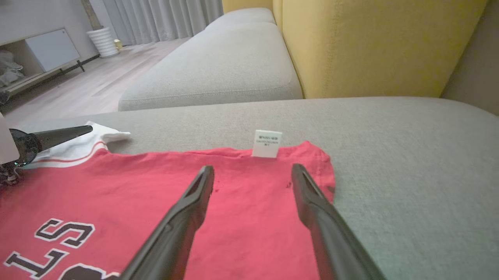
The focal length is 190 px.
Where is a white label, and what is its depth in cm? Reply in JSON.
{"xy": [266, 143], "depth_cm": 19.0}
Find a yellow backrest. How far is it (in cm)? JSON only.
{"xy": [370, 46], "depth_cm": 37.6}
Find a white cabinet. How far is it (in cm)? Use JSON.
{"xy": [50, 48], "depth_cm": 187.4}
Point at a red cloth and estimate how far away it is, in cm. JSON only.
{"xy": [250, 209], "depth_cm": 17.6}
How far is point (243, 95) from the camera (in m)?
0.512
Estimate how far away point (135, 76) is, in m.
1.874
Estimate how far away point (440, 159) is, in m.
0.206
